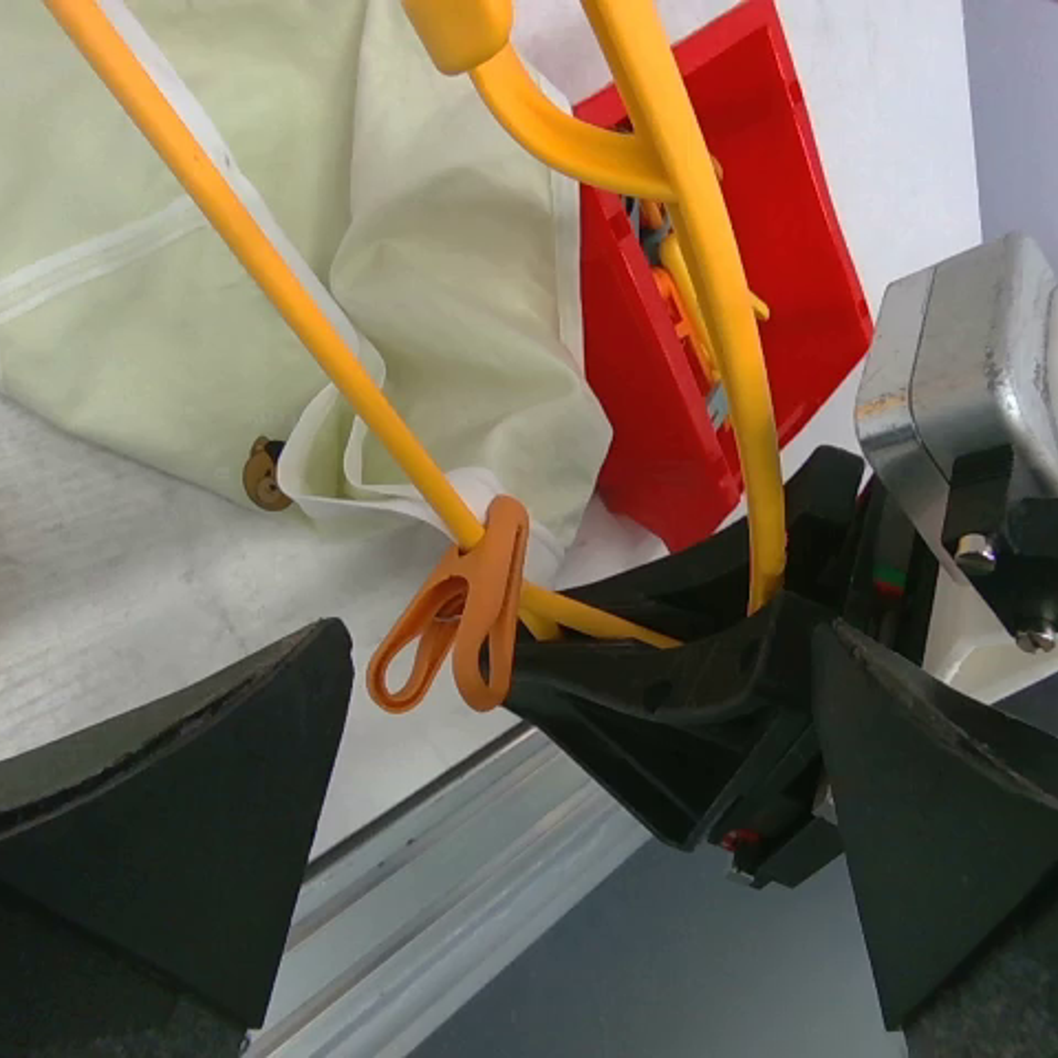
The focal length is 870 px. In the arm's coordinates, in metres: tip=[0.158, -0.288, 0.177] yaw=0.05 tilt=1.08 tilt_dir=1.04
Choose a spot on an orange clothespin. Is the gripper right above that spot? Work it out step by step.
Orange clothespin: pixel (463, 616)
Going straight down, the gripper lands at: (223, 570)
Offset right in the picture ≈ 0.008 m
Offset up in the picture ≈ -0.001 m
Picture right, in the arm's axes = (cos(yaw), sin(yaw)) = (cos(0.05), sin(0.05)) = (0.999, 0.050)
Picture up, in the arm's axes = (-sin(yaw), cos(yaw)) = (-0.050, 0.999)
Move = offset right * picture right + offset up * picture up = 0.008 * (0.999, 0.050) + (-0.001) * (-0.050, 0.999) = (0.008, -0.001) m
Target = tip + move = (0.158, -0.288) + (0.008, -0.001) = (0.166, -0.289) m
Length of the move = sqrt(0.008^2 + (-0.001)^2) = 0.008 m
Lined up (within 0.02 m)? 0.008 < 0.02, so yes
